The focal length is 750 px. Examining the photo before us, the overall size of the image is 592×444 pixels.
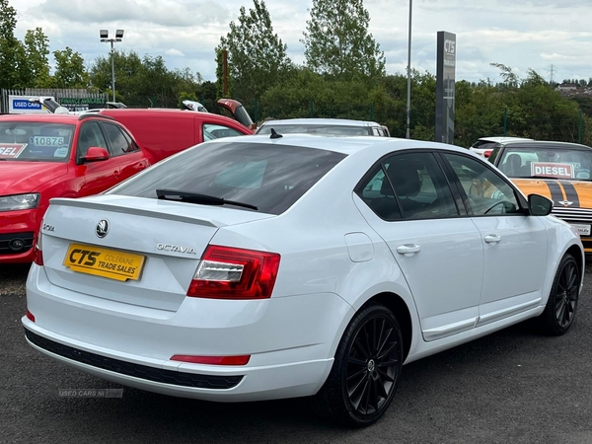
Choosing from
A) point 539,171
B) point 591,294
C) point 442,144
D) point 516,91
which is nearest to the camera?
point 442,144

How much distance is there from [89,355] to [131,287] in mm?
405

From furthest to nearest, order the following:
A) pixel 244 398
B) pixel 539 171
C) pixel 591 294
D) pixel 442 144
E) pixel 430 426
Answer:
pixel 539 171 → pixel 591 294 → pixel 442 144 → pixel 430 426 → pixel 244 398

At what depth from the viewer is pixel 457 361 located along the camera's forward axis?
5320 mm

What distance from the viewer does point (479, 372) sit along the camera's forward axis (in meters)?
5.07

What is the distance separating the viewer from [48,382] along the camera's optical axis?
468cm

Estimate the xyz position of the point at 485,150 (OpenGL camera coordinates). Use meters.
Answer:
(4.17, 1.57, -16.48)

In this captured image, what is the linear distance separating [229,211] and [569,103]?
31253 millimetres

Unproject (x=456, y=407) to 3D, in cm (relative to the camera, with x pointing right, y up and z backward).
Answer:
(93, -108, -437)

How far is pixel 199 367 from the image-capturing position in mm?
3346

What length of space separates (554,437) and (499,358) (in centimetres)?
146

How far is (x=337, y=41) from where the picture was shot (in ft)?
195

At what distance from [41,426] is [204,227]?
1.49 metres

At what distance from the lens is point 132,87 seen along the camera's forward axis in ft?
243

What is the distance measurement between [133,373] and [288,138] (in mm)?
1860

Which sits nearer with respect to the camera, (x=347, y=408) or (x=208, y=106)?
(x=347, y=408)

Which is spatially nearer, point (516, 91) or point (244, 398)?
point (244, 398)

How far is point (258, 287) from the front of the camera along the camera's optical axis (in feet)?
11.1

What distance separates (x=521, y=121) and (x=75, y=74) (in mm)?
26888

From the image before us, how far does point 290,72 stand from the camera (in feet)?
187

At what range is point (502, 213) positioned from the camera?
5.25 meters

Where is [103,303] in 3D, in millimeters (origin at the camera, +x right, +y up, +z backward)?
(-931, -393, -3625)
